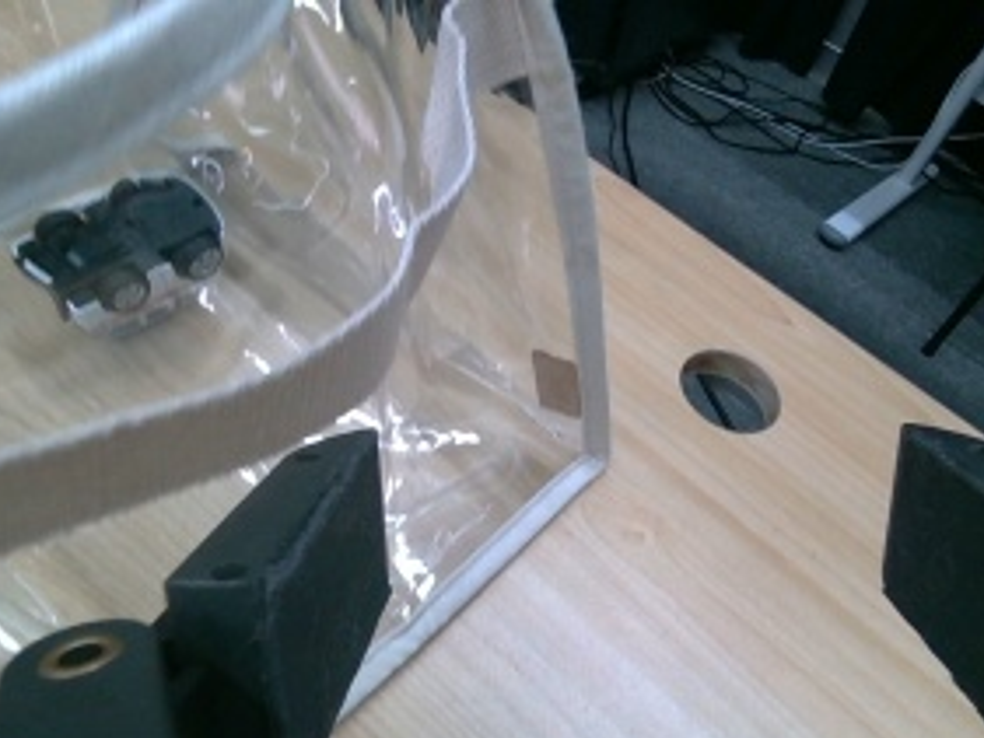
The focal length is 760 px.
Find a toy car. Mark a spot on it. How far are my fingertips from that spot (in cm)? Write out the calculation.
Where the fingertips would meet: pixel (633, 463), depth: about 11.2 cm
Toy car: pixel (117, 253), depth: about 26.3 cm
Forward = object depth - fingertip depth = 26.3 - 11.2 = 15.1 cm
Right of the fingertips: about -16.7 cm
Down from the fingertips: about -6.4 cm
Distance = sqrt(forward^2 + right^2 + down^2) = sqrt(15.1^2 + (-16.7)^2 + (-6.4)^2) = 23.4 cm
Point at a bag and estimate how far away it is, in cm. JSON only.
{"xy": [292, 250], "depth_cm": 33.9}
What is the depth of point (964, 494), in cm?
8.3
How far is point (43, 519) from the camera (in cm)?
9.8
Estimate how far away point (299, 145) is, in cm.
38.2
